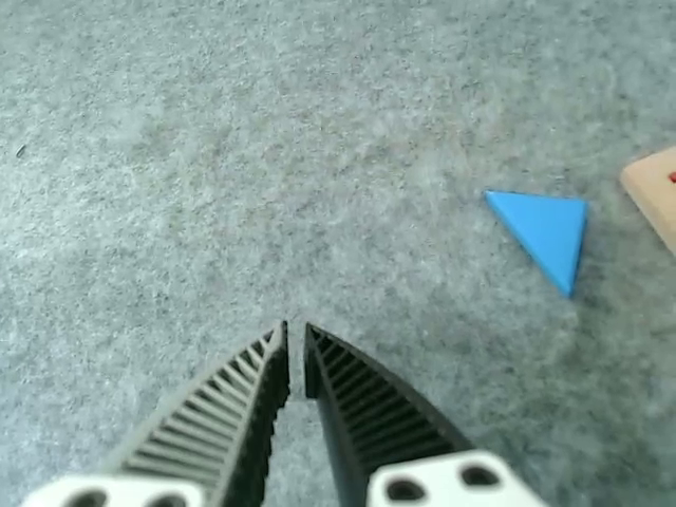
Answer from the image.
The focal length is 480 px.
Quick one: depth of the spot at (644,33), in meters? 0.189 meters
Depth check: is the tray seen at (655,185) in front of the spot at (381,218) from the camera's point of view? yes
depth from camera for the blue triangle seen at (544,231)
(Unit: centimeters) 16.1 centimeters
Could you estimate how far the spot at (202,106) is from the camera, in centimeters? 24.9 centimeters
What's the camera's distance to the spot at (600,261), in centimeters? 16.0 centimeters
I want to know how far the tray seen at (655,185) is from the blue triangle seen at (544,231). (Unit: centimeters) 3.8 centimeters
